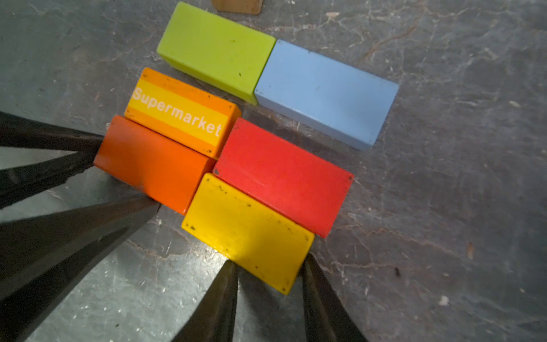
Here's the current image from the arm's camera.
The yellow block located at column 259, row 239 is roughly 0.029 m across.
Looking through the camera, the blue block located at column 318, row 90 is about 0.089 m away.
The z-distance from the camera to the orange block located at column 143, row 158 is 0.103 m.
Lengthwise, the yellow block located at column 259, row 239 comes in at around 0.058 m.
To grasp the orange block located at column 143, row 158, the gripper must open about 0.030 m.
